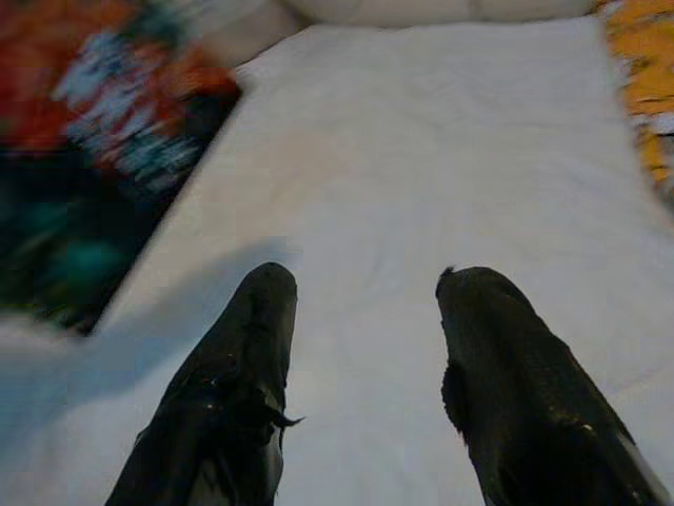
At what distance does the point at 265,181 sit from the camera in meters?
0.520

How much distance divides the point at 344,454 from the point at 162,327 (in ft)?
0.604

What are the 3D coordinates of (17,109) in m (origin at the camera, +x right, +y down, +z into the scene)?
(-0.167, -0.076, 0.226)

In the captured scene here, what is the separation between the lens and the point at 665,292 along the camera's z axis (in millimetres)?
336

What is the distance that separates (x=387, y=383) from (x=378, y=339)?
0.037m

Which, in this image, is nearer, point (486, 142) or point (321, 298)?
point (321, 298)

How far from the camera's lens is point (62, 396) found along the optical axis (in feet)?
1.046

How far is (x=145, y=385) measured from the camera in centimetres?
31.6

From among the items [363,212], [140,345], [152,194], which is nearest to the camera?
[152,194]

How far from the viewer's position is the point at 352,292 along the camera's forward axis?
0.369m

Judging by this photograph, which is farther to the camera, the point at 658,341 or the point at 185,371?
the point at 658,341

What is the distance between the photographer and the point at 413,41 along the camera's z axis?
0.897m

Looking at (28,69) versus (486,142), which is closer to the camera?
(28,69)

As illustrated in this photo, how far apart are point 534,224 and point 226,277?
0.302 metres

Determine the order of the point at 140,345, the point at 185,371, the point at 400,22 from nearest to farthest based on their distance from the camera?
the point at 185,371, the point at 140,345, the point at 400,22

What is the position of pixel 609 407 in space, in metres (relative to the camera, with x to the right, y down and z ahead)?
(0.039, 0.022, 0.060)

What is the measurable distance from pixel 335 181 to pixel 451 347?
17.02 inches

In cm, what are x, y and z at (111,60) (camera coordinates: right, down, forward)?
(-13.2, -11.4, 25.1)

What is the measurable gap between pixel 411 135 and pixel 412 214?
181 millimetres

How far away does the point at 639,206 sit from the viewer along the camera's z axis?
16.48 inches

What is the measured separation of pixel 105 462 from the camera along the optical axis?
0.927 feet

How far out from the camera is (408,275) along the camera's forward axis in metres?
0.378

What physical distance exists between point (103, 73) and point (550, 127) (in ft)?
1.731
